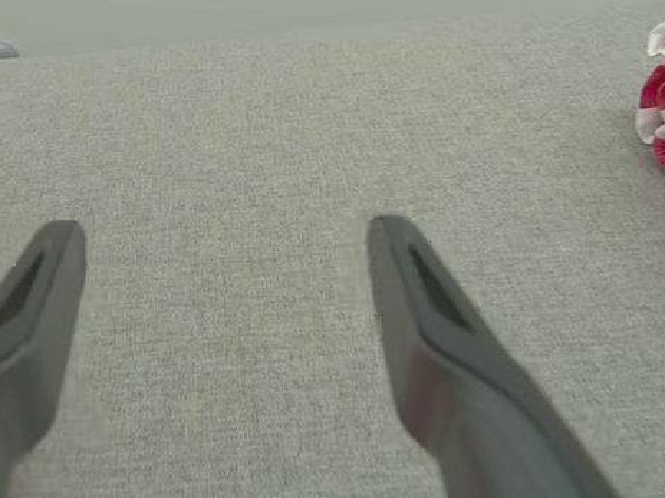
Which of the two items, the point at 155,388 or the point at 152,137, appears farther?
the point at 152,137

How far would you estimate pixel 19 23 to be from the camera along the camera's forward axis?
2.129 ft

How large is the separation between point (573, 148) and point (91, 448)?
0.224m

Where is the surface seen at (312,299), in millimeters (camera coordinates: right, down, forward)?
(-7, 17, 242)

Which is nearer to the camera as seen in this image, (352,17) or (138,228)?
(138,228)

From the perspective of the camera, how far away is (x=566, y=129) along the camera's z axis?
323 millimetres

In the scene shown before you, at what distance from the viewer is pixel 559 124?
1.066 ft

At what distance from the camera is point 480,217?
276 millimetres

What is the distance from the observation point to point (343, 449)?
0.205 meters

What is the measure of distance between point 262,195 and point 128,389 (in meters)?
0.099

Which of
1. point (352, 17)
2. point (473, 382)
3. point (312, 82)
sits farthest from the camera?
point (352, 17)

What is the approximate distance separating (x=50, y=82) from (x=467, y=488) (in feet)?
1.126

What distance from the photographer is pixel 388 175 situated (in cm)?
29.2

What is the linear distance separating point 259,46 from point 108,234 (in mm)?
183

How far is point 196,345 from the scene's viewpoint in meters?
0.225

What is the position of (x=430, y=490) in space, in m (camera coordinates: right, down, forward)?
(0.024, 0.063, 0.200)

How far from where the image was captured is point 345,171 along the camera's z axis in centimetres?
29.4

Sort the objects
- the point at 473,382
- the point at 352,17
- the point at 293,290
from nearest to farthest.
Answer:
the point at 473,382, the point at 293,290, the point at 352,17

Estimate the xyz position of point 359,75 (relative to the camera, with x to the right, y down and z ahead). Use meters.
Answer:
(0.014, -0.088, 0.363)

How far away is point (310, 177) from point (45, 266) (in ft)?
0.667

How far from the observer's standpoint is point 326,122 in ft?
1.058

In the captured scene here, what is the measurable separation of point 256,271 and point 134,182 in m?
0.073

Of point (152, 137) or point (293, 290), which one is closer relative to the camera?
point (293, 290)
